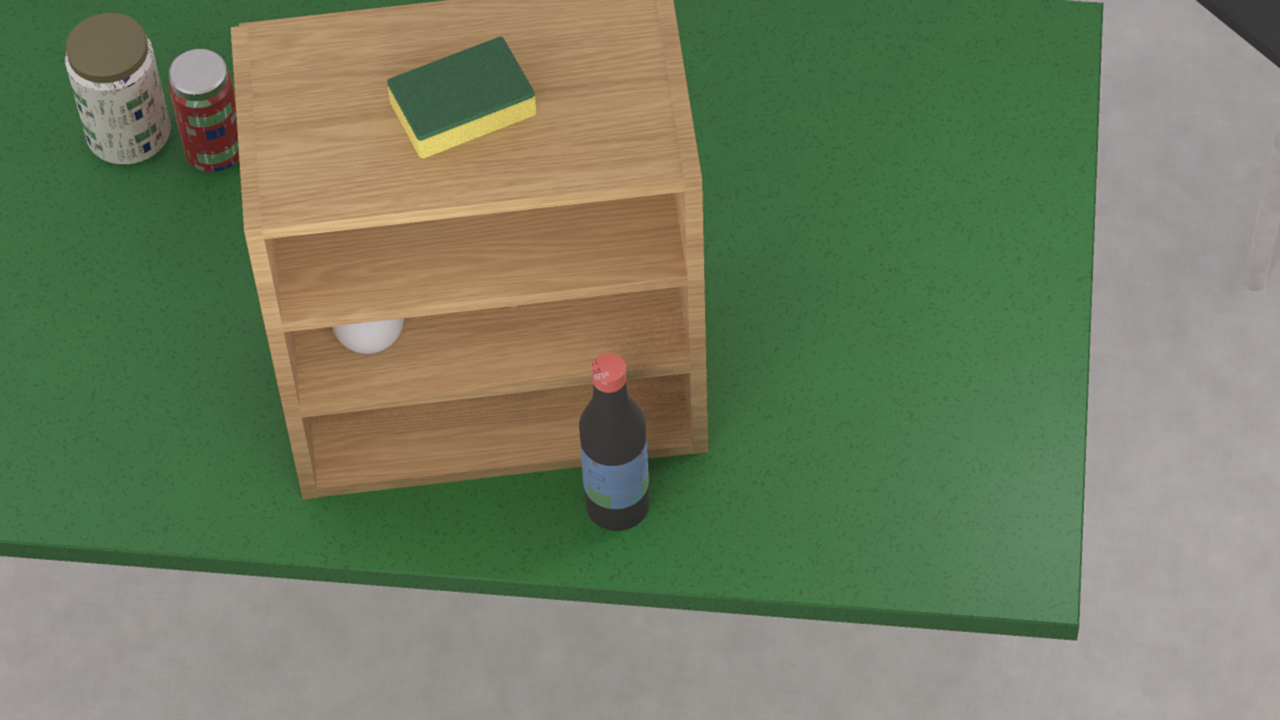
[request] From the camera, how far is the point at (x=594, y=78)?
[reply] 2.86 m
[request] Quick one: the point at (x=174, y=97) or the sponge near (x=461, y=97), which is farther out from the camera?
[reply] the point at (x=174, y=97)
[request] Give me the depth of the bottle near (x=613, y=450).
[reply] 3.00 m
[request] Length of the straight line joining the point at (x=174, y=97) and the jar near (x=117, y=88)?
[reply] 0.06 m
